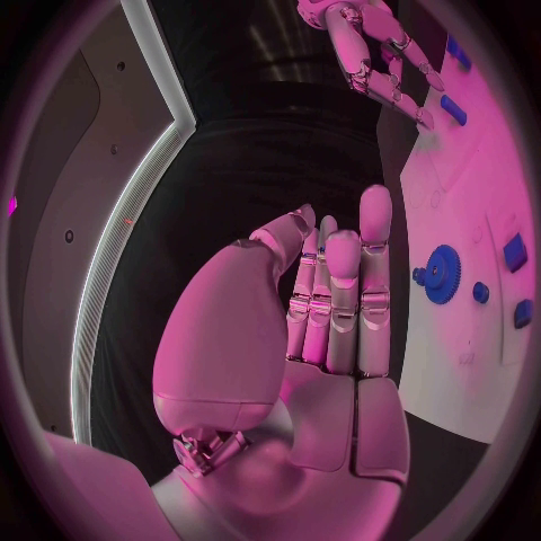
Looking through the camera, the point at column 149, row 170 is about 34.6 inches away.
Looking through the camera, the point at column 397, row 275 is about 10.4 inches away.
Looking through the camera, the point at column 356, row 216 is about 26.6 inches away.
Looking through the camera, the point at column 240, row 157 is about 35.2 inches away.
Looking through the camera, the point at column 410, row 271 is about 8.6 inches away.
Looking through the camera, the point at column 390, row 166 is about 13.0 inches away.
